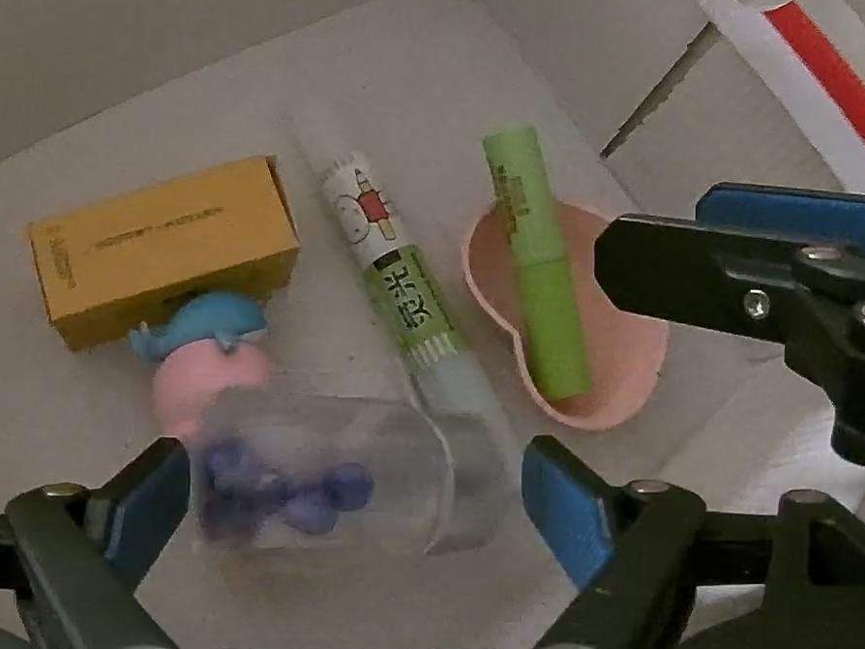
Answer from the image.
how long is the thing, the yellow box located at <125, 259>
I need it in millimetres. 67
